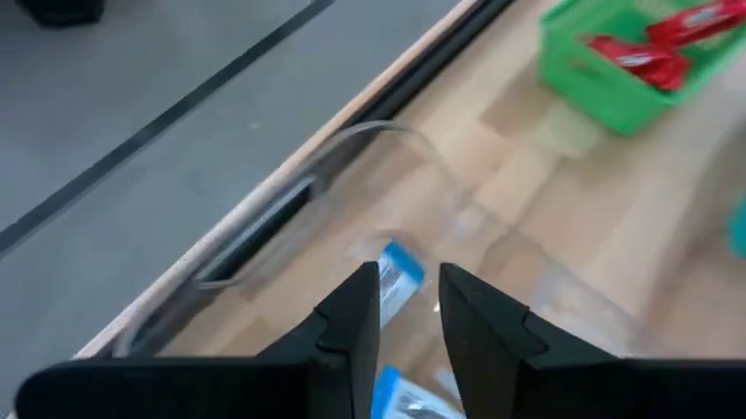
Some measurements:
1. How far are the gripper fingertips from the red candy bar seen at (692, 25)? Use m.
0.344 m
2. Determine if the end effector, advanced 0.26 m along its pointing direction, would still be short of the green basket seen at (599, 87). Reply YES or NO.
NO
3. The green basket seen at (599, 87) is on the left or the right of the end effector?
right
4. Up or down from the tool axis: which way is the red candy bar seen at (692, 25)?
up
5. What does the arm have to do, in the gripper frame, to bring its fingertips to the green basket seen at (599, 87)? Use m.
right: 0.154 m, then up: 0.048 m, then forward: 0.195 m
